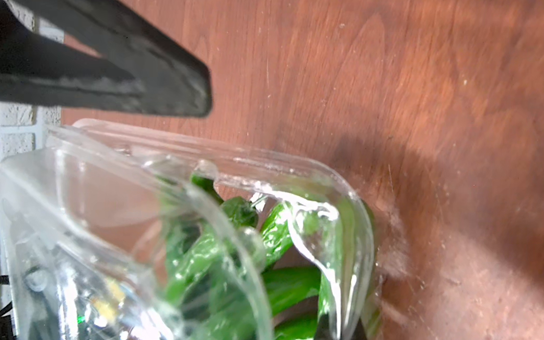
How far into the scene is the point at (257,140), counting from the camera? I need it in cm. Approximately 19.5 cm
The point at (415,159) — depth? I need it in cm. Approximately 12.0 cm
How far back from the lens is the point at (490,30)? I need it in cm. Approximately 9.4 cm
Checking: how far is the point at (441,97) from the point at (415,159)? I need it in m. Approximately 0.023 m
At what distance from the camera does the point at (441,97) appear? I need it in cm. Approximately 10.9 cm
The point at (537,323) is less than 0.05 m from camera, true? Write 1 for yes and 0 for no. 0
